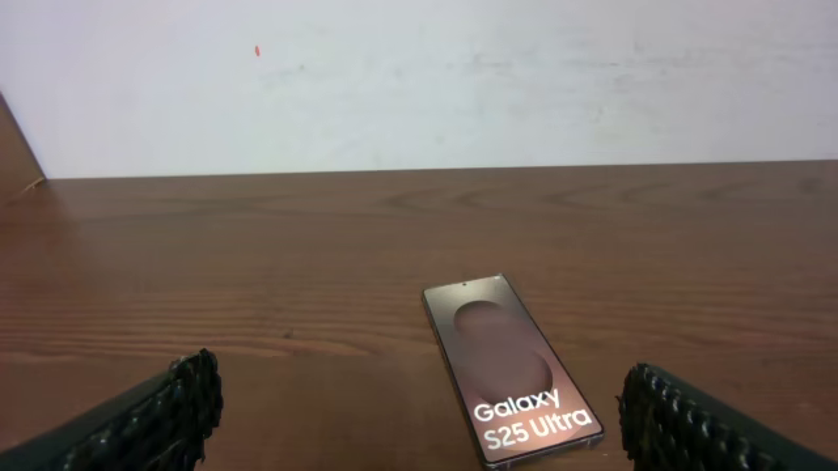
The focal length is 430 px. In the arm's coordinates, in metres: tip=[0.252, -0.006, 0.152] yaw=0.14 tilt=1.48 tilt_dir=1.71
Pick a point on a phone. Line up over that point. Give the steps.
Phone: at (515, 385)
Spot straight below the gripper: below the image
Gap right in the image: about 0.058 m
Gap up in the image: about 0.120 m
Image right, in the arm's axes = (cos(yaw), sin(yaw)) = (cos(0.14), sin(0.14)) = (0.990, 0.140)
Image up, in the arm's axes = (-sin(yaw), cos(yaw)) = (-0.140, 0.990)
Move = gap right * image right + gap up * image up = 0.058 * (0.990, 0.140) + 0.120 * (-0.140, 0.990) = (0.041, 0.127) m
New position = tip + move = (0.252, -0.006) + (0.041, 0.127) = (0.293, 0.121) m
Length of the move = sqrt(0.041^2 + 0.127^2) = 0.133 m
Lined up to begin with (within 0.02 m)? 0.133 >= 0.02, so no
